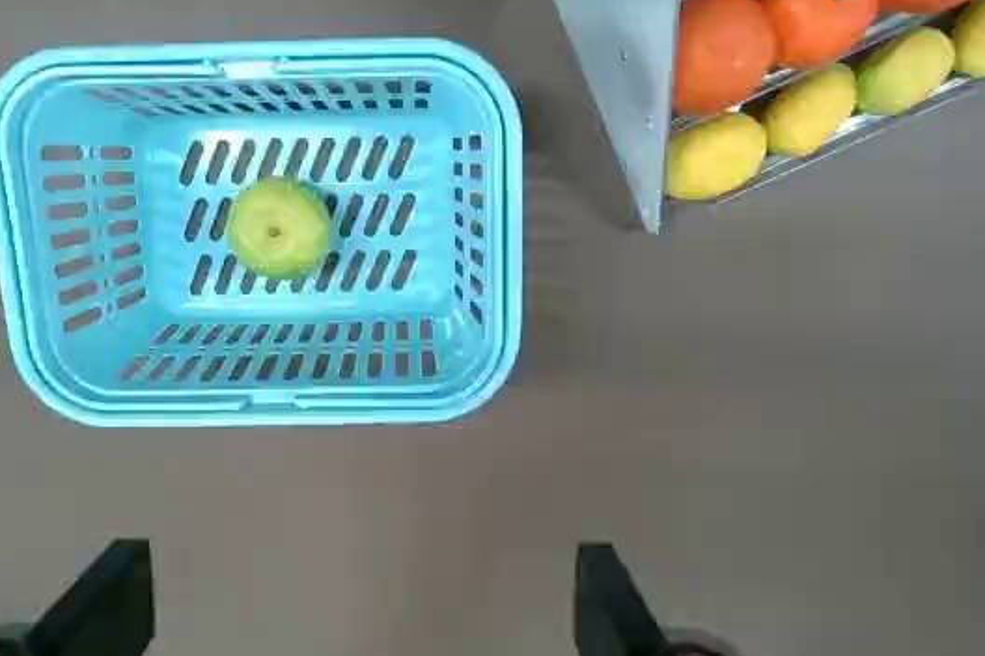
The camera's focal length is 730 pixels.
Does the green apple near <280, 224> sit on the left-hand side of the gripper in this picture?
Options: Yes | No
=> Yes
How much does the wrist need to advance for the fingertips to be even with the green apple near <280, 224>?
Options: 10 centimeters | 40 centimeters | 20 centimeters | 80 centimeters
=> 40 centimeters
